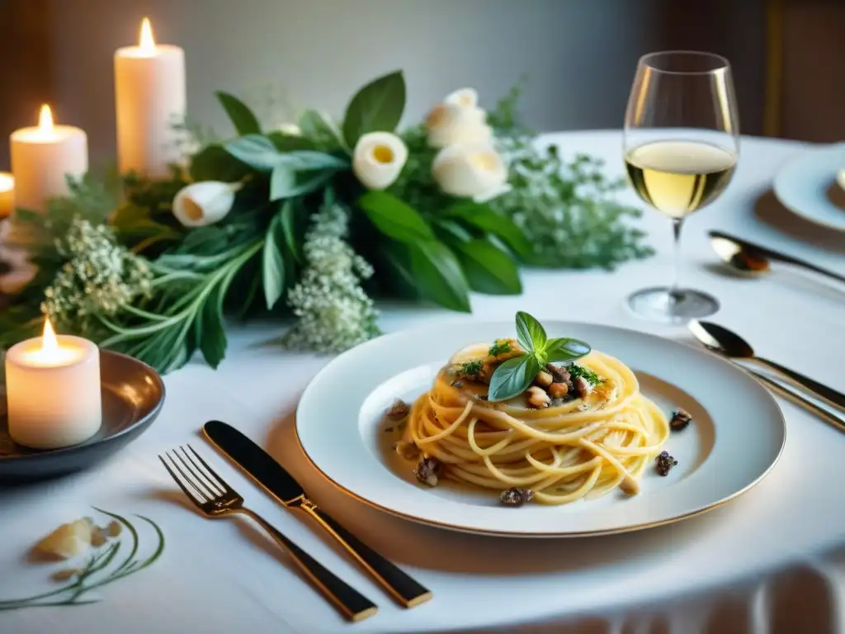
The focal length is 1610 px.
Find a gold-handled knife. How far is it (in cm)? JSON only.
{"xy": [303, 503], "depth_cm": 90.0}
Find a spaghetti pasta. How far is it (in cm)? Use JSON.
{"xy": [542, 436], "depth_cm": 93.1}
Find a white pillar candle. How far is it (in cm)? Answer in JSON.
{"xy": [149, 104], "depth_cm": 131.0}
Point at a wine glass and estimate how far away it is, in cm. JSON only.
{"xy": [678, 154], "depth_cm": 115.8}
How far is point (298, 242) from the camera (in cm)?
119.7
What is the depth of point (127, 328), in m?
1.097
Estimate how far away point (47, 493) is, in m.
0.923
